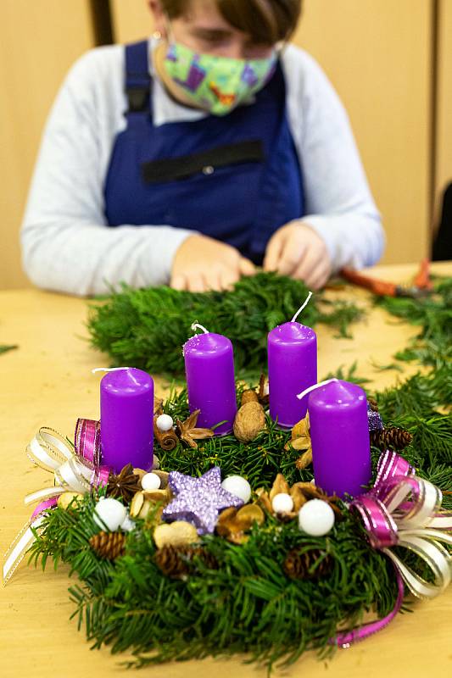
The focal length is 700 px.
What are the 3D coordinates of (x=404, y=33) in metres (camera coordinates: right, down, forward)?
(0.51, -0.88, 1.99)

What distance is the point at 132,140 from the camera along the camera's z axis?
49.6 inches

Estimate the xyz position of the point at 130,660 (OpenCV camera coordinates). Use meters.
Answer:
(-0.06, 0.19, 0.40)

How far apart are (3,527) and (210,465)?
0.56ft

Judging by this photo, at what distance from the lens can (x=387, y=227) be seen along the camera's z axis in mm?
2199

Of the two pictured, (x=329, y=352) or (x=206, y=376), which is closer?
(x=206, y=376)

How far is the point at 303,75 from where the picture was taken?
1.32 metres

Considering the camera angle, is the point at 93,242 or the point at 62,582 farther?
the point at 93,242

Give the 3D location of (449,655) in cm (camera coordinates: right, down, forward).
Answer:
(13, 18, 40)

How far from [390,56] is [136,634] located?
1961mm

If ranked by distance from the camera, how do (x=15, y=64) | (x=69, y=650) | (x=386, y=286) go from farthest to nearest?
(x=15, y=64) → (x=386, y=286) → (x=69, y=650)

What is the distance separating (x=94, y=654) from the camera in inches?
16.2

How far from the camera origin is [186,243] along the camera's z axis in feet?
3.46

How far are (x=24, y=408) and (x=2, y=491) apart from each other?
0.17 metres

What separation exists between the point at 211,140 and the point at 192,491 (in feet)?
3.05

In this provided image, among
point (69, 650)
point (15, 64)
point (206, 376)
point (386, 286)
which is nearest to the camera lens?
point (69, 650)

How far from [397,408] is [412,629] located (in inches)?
10.3

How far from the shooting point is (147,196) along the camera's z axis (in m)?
1.26

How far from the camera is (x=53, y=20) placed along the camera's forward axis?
188cm

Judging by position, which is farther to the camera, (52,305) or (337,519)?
(52,305)

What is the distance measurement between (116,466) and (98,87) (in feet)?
3.14

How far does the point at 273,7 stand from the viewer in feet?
3.34

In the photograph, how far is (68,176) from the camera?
1.24 metres
